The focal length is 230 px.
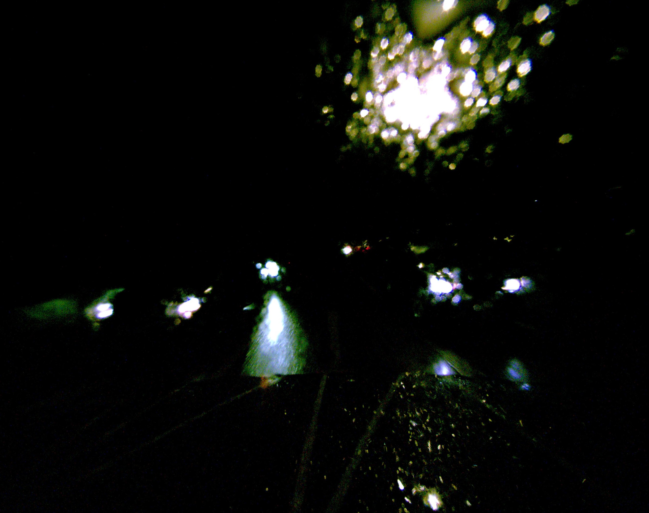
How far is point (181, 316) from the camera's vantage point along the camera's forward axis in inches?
147

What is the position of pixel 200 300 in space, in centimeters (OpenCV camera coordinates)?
(-213, 70, 388)

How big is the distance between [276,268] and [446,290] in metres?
8.09

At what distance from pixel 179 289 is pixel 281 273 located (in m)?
7.54

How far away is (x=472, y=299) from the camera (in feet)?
14.4

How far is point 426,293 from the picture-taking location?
4715mm

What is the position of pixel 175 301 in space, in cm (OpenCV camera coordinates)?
(-248, 69, 375)

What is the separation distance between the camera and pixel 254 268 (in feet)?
21.9

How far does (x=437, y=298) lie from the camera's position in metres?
4.61

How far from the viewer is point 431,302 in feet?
15.3

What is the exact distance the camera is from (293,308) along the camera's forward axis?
704cm

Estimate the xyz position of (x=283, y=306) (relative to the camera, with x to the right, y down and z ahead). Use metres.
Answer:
(-1.39, 1.53, 7.42)

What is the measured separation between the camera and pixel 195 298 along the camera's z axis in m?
3.81

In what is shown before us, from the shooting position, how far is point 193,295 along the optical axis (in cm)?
376
